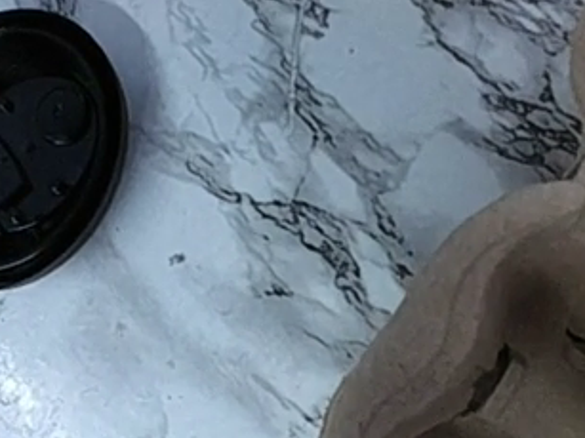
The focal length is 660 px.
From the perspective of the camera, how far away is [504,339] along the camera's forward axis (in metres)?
0.16

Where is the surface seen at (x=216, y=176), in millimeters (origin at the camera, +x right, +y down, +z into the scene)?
(-23, -13, 198)

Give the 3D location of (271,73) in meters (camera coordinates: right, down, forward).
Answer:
(-0.007, -0.045, 0.201)

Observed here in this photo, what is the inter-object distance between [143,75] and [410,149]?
0.09 meters

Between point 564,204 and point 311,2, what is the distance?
0.369 ft

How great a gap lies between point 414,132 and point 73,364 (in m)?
0.13

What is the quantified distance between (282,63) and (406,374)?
11.0cm

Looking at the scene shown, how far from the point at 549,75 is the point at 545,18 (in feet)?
0.07

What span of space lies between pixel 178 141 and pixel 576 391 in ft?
0.45

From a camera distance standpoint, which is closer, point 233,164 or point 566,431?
point 566,431

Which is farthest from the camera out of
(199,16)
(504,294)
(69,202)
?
(199,16)

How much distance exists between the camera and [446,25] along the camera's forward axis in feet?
0.64

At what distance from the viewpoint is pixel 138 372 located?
19.2 centimetres

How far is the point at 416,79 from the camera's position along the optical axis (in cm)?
19.4

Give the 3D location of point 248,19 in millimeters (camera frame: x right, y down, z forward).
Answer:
(-15, -64, 205)

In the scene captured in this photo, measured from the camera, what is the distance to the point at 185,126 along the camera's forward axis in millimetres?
202

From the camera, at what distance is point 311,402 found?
0.601ft

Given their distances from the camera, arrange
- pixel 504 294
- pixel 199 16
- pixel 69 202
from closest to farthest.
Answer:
pixel 504 294
pixel 69 202
pixel 199 16

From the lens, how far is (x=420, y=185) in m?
0.19

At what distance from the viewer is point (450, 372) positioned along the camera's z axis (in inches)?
5.13

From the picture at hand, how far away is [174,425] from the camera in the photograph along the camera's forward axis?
0.616 ft

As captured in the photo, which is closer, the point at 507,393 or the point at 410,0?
the point at 507,393
